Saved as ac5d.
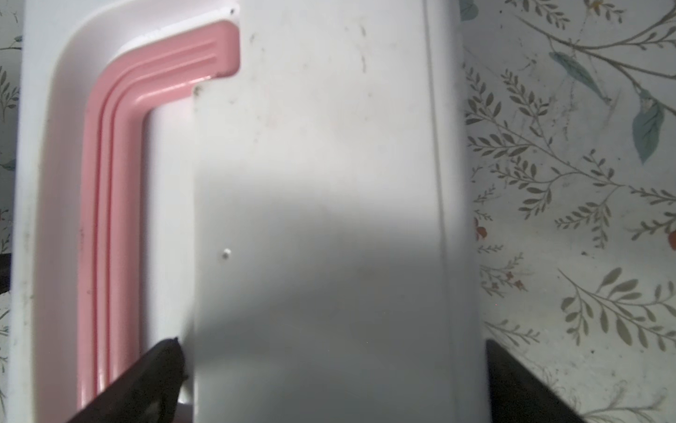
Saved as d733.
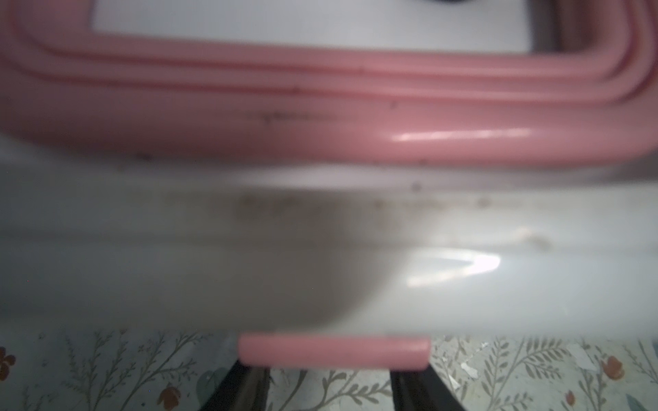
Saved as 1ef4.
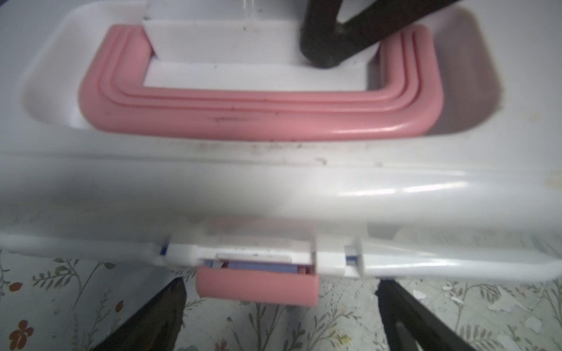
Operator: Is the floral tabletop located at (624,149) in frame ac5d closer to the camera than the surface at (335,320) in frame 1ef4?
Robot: no
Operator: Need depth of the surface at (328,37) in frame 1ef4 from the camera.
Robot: 0.068 m
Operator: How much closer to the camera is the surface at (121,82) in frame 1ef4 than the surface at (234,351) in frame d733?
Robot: 0.066 m
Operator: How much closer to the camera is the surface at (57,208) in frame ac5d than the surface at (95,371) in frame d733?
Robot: 0.039 m
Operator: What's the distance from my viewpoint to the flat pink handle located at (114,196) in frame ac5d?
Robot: 0.093 m
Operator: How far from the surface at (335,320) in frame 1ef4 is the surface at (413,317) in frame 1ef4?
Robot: 0.084 m
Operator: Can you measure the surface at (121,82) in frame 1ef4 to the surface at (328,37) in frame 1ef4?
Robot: 0.074 m
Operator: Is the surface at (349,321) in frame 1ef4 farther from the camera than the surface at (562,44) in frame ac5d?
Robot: no
